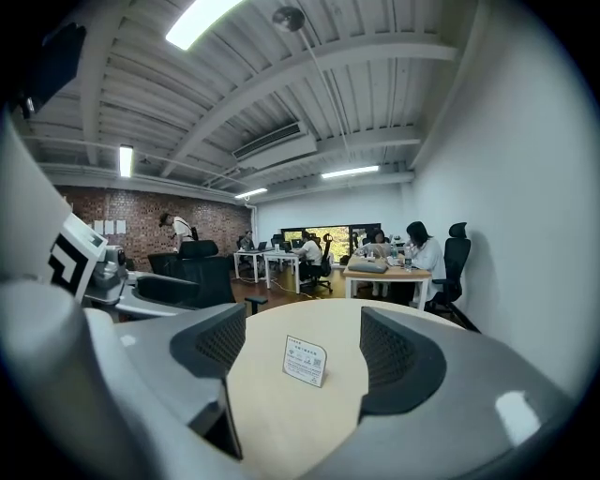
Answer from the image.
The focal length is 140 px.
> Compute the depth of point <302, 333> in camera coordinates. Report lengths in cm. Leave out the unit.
48
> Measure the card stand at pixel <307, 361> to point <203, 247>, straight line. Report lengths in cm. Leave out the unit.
123
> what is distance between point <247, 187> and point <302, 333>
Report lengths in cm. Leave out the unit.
492
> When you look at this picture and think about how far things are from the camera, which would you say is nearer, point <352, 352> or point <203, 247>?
point <352, 352>
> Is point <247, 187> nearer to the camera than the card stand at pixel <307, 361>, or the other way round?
card stand at pixel <307, 361>
